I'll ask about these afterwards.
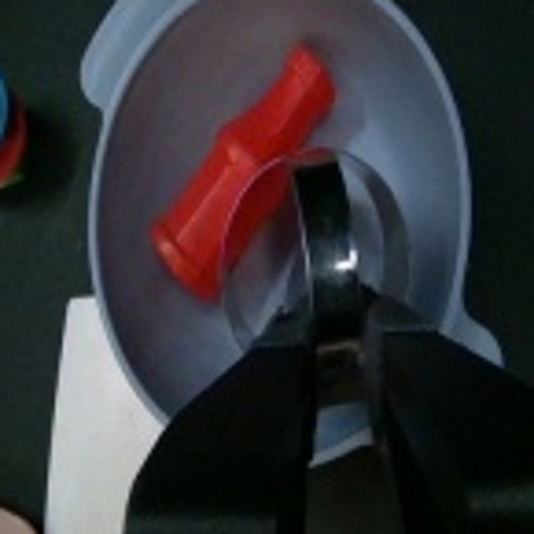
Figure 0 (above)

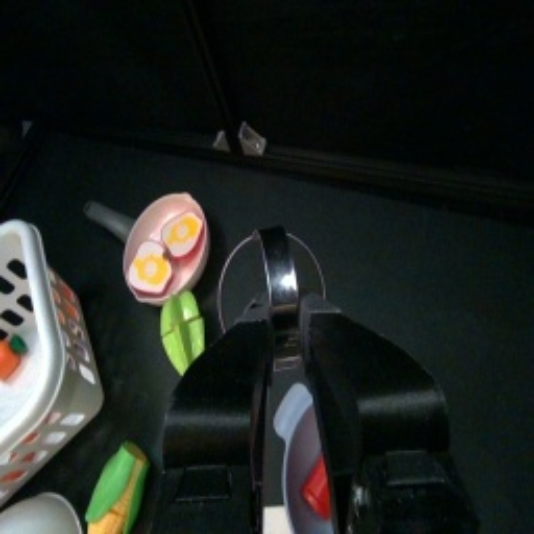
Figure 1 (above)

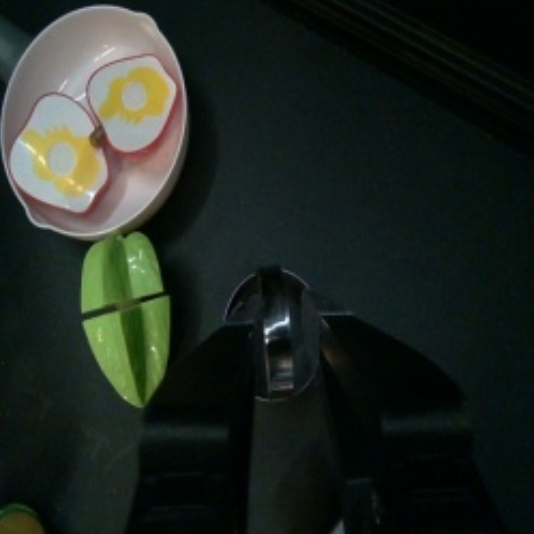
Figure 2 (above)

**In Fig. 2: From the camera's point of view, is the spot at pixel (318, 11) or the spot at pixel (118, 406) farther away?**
The spot at pixel (318, 11)

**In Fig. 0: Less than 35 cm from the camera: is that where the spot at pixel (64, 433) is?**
Yes

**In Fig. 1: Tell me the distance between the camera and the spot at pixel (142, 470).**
Approx. 31.9 cm

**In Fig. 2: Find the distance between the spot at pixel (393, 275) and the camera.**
Approx. 22.3 cm

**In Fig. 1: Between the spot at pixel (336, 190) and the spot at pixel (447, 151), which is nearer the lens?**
The spot at pixel (447, 151)

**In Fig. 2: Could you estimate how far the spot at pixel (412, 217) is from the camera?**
Approx. 23.2 cm

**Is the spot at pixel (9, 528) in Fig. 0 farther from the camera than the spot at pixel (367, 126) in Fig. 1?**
No

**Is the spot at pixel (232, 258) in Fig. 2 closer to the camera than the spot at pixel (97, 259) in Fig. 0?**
No

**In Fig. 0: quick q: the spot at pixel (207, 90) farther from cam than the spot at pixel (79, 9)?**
No

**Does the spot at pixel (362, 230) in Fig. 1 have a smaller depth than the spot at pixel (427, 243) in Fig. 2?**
No

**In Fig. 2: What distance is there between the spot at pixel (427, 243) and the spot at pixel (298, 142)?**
Approx. 10.3 cm

